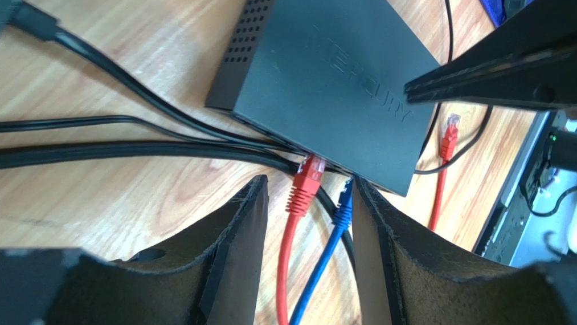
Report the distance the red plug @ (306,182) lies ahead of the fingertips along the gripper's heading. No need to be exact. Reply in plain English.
3 centimetres.
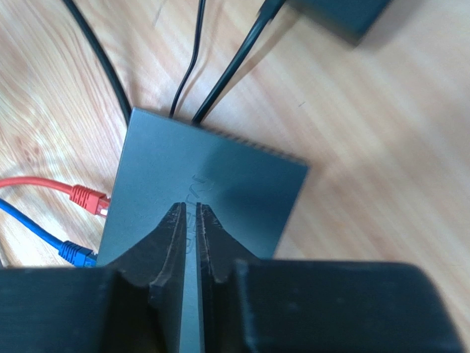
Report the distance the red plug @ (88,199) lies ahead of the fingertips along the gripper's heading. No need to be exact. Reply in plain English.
4 centimetres.
